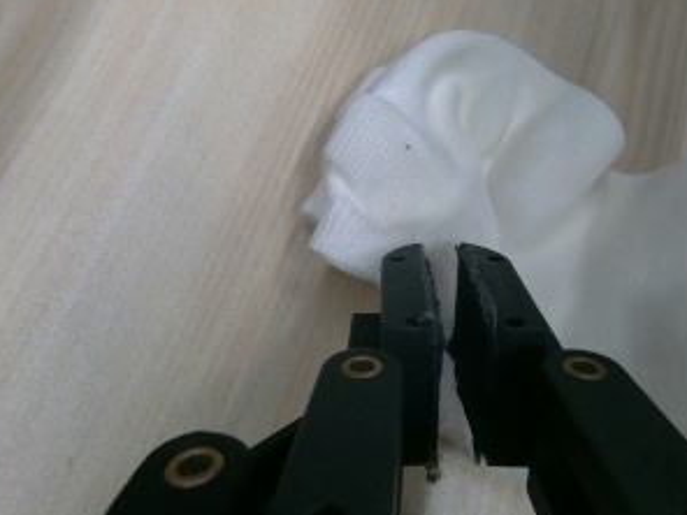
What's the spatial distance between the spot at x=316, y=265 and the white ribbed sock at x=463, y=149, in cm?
4.3
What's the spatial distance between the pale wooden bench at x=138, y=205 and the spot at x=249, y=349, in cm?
4.2
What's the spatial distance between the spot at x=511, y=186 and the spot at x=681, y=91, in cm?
9.1
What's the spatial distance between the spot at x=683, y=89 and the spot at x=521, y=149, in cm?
8.3
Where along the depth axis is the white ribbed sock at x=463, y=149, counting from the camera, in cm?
10.9
